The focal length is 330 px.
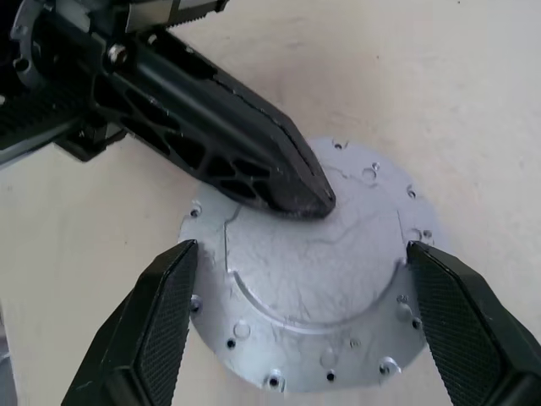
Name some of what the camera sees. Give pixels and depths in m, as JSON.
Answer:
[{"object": "lid", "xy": [321, 279], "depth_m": 0.101}]

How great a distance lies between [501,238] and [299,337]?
106 mm

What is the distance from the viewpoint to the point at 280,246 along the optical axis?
0.107 meters

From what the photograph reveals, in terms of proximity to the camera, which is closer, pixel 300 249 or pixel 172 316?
pixel 172 316

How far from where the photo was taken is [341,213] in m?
0.108

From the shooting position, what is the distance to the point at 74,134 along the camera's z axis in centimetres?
9.4

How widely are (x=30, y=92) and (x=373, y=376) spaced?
0.116m

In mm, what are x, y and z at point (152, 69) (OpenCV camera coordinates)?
(-29, -33, 84)

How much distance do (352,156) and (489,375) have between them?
79 mm

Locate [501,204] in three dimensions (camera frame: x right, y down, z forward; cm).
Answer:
(10.6, 0.2, 14.9)

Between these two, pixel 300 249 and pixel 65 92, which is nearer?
pixel 65 92

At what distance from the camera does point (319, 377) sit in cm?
9.1

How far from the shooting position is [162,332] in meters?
0.071

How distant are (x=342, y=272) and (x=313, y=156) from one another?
0.037m

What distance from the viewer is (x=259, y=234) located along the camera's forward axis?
0.109 m

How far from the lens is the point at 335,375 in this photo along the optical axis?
0.091 meters

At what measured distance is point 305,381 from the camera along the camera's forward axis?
0.091 metres

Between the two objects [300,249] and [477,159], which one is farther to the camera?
[477,159]
